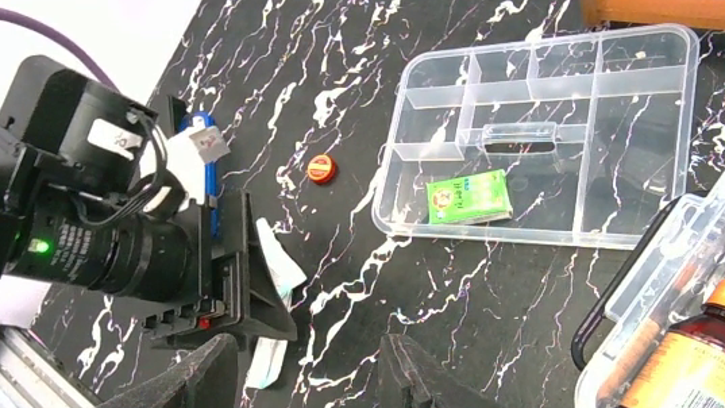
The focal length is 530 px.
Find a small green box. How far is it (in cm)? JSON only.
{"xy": [467, 199], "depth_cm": 37.7}
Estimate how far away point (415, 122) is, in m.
0.45
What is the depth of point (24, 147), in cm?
25.8
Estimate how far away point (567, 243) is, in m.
0.35
